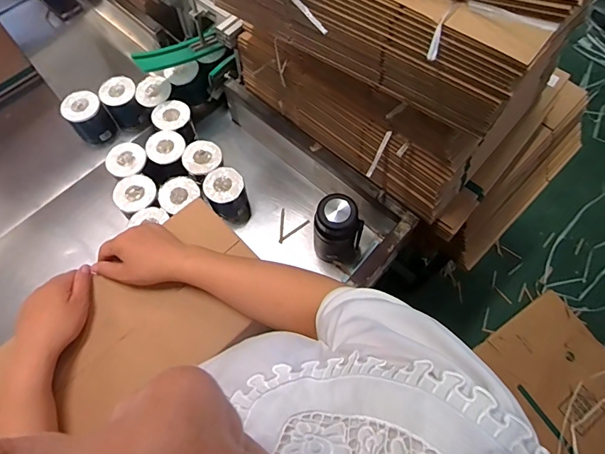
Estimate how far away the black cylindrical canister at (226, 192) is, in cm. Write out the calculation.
Opposite edges: (228, 166), (229, 223)
Real size ≈ 14.3 cm
Apparent size = √((229 − 228)² + (223 − 166)²) = 57 px
Focal length ≈ 420 px
Depth = focal length × real size ÷ apparent size = 420 × 14.3 ÷ 57 = 105.4 cm
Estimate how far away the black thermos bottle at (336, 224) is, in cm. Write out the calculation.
Opposite edges: (338, 193), (338, 262)
Real size ≈ 15.9 cm
Apparent size = 262 − 193 = 69 px
Depth = focal length × real size ÷ apparent size = 420 × 15.9 ÷ 69 = 96.8 cm
